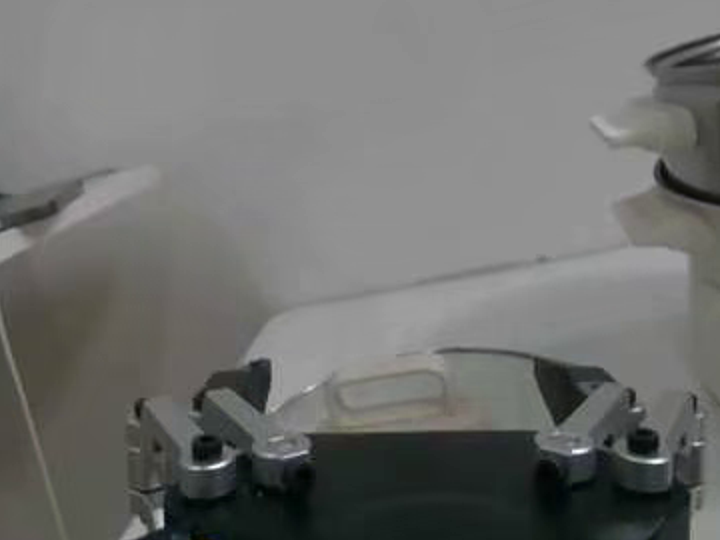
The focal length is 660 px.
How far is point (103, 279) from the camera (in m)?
0.84
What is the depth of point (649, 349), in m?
0.51
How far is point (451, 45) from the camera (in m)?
0.70
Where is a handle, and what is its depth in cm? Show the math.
Location: (655, 127)
Opposite edges: (593, 126), (695, 126)
Apparent size = 695 - 593 = 102 px
Actual size ~ 5.6 cm
Distance from the camera = focal length * actual size / apparent size = 660 * 5.6 / 102 = 36.2 cm
